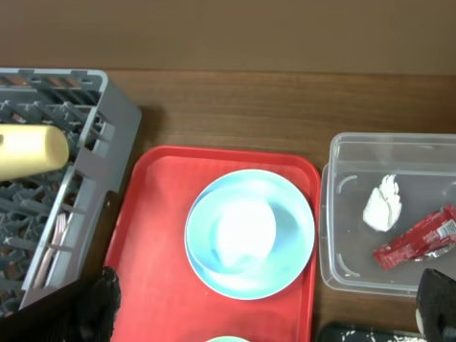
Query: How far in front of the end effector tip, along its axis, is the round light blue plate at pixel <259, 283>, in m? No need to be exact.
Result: 0.25
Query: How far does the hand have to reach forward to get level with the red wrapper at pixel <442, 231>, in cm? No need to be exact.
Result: 27
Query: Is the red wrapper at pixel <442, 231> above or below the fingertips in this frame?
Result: Above
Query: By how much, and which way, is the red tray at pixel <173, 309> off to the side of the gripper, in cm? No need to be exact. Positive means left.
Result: 13
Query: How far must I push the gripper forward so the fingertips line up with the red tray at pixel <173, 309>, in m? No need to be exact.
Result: 0.23
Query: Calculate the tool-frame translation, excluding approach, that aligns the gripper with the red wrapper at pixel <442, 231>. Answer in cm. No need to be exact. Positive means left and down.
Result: (-23, 18)
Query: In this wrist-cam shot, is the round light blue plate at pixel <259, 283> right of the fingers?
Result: No
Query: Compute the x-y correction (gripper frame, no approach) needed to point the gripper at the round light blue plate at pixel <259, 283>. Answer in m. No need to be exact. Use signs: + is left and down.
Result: (0.01, 0.25)
